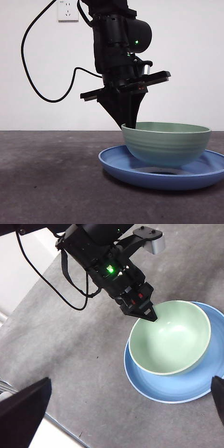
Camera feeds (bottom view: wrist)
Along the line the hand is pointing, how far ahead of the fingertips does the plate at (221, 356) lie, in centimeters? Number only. 21.2
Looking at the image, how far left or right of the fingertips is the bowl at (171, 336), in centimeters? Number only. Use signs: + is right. 7.4
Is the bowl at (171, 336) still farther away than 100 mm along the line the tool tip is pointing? Yes.
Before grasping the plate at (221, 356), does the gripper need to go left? No.
